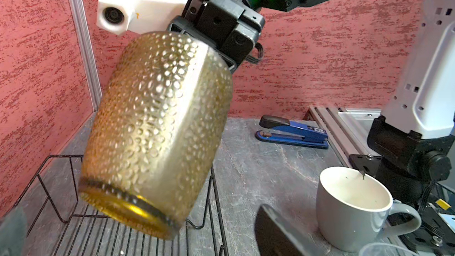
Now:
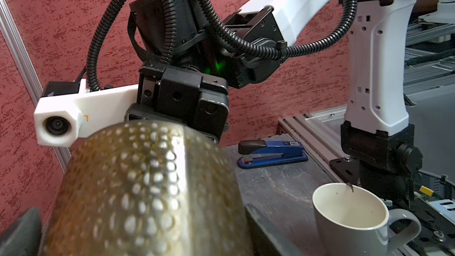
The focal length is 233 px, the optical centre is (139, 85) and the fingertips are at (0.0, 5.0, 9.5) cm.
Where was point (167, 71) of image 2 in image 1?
out of view
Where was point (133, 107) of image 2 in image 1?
[177, 18]
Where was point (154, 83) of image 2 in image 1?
[201, 3]
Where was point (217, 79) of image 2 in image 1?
[256, 16]
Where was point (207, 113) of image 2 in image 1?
[236, 43]
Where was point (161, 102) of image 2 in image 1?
[202, 21]
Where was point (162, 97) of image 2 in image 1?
[204, 18]
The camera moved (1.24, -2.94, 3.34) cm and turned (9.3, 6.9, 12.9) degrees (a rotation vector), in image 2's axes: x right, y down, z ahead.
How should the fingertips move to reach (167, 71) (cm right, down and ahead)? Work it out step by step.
In image 1: out of view, so can't triangulate
Estimated depth ≈ 16.6 cm
Right of the camera = (x - centre x) * depth / focal length = (167 - 139) * 16.6 / 233 = 2.0 cm
Down from the camera = (y - centre y) * depth / focal length = (71 - 85) * 16.6 / 233 = -1.0 cm
From the fingertips = (right, down, depth) - fingertips = (2.0, -1.0, 16.6) - (0.0, 5.0, 9.5) = (2.0, -6.0, 7.1) cm
Would the fingertips close on that exact spot? no
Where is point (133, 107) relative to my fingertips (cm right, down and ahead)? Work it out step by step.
In image 1: (177, 18)
Lens distortion: small, but non-square pixels can throw off triangulation
Estimated depth ≈ 16.9 cm
Right of the camera = (x - centre x) * depth / focal length = (133 - 139) * 16.9 / 233 = -0.4 cm
Down from the camera = (y - centre y) * depth / focal length = (107 - 85) * 16.9 / 233 = 1.6 cm
From the fingertips = (right, down, depth) - fingertips = (-0.4, 1.6, 16.9) - (0.0, 5.0, 9.5) = (-0.4, -3.4, 7.4) cm
Would the fingertips close on that exact spot? no
